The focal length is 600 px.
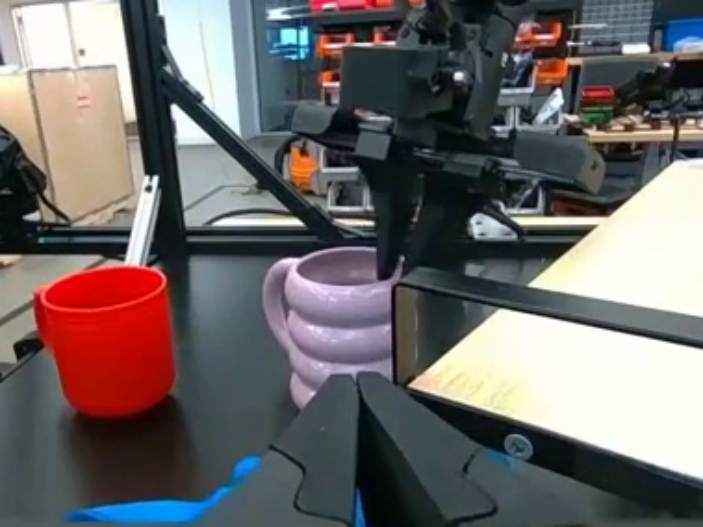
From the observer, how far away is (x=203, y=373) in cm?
47.4

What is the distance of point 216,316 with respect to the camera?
579 mm

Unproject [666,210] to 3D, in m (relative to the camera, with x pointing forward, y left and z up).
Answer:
(0.360, -0.178, 0.029)

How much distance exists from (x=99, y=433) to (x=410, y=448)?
38.2 cm

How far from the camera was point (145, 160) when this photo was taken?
716 mm

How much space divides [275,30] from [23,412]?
462.6 cm

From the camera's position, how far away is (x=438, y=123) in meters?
0.336

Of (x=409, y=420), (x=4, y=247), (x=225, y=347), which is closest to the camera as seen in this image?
(x=409, y=420)

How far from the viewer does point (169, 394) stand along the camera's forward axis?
0.444 metres

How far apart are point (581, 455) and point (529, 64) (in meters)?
2.000

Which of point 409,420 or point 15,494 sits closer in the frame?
point 409,420

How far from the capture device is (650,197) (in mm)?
390

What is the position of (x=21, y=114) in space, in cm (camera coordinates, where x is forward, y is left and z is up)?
(312.1, 180.1, 81.5)

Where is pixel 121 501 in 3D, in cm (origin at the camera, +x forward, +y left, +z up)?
(33.4, 13.6, -14.1)

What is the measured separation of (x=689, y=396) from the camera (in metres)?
0.170

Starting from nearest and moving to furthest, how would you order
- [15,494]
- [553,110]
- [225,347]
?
[15,494] → [225,347] → [553,110]

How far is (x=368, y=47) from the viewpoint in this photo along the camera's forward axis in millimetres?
309

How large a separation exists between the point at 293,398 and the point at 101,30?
4.582m

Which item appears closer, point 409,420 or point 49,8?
point 409,420

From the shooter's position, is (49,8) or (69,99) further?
(49,8)

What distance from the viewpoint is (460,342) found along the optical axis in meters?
0.199

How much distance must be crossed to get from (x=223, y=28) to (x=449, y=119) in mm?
4702

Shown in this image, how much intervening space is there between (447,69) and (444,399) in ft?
0.644
